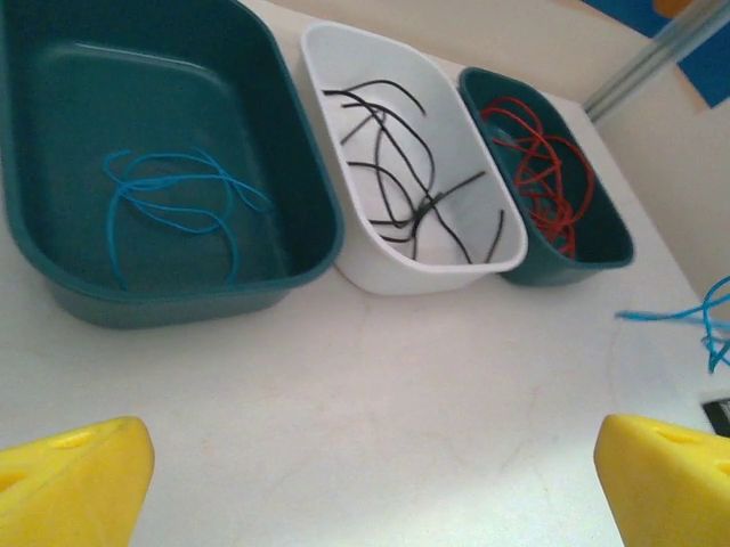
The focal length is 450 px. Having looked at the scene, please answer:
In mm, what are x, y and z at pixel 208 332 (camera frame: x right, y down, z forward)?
(-94, 35, 267)

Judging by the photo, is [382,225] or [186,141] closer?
[186,141]

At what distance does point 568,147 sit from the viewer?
0.510 m

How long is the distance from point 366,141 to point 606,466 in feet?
1.226

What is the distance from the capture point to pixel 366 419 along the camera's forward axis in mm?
289

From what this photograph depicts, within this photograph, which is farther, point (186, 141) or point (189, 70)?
point (189, 70)

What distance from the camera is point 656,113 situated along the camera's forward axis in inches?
28.54

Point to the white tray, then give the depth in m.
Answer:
(444,279), 0.325 m

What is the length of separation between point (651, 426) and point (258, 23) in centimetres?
34.9

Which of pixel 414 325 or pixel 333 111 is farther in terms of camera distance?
pixel 333 111

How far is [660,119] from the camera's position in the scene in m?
0.719

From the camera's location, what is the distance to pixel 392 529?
0.263 metres

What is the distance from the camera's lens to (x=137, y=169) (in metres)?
0.293

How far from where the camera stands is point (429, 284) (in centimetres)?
32.8

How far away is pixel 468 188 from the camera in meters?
0.409

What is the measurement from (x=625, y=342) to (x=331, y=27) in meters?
0.430

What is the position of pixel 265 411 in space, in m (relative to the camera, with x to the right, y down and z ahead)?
(-0.058, 0.081, 0.260)

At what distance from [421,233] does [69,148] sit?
0.268 meters
